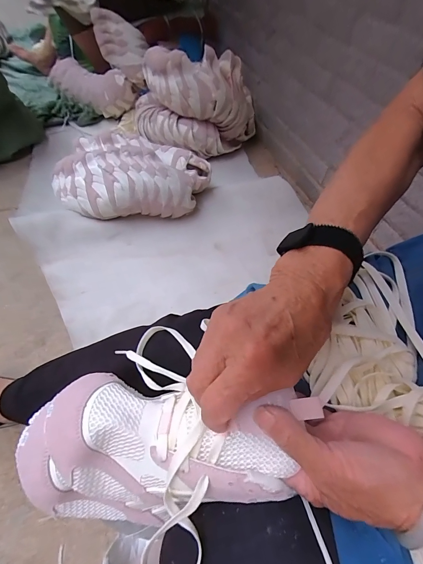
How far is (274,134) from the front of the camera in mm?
1209

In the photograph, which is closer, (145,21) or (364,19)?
(364,19)

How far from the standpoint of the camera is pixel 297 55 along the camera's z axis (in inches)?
34.91

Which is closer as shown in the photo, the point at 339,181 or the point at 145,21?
the point at 339,181

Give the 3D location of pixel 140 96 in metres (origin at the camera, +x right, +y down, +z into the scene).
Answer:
(-0.290, -0.759, 1.234)

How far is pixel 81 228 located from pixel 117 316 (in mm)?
299

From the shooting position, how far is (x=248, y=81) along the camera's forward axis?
1232mm

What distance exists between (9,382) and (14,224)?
0.489 metres

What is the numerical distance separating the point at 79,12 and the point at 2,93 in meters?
0.467

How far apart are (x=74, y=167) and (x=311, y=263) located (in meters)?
0.829

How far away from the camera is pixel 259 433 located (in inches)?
8.69

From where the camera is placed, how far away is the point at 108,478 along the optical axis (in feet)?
0.760

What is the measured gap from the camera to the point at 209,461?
0.215m

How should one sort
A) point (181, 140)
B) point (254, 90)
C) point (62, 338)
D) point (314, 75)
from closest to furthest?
point (62, 338) < point (314, 75) < point (181, 140) < point (254, 90)

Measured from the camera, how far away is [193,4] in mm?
1366

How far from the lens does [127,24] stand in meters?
1.106

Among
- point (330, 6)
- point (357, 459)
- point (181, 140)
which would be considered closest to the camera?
point (357, 459)

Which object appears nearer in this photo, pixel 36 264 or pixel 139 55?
pixel 36 264

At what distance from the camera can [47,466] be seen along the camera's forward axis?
22.9 centimetres

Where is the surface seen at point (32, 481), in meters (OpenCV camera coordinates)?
(-0.138, 0.154, 0.233)

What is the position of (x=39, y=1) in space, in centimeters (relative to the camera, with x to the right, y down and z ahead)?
(-75.2, -122.8, 132.0)

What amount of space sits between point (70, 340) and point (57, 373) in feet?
0.710

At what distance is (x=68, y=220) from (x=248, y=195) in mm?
549
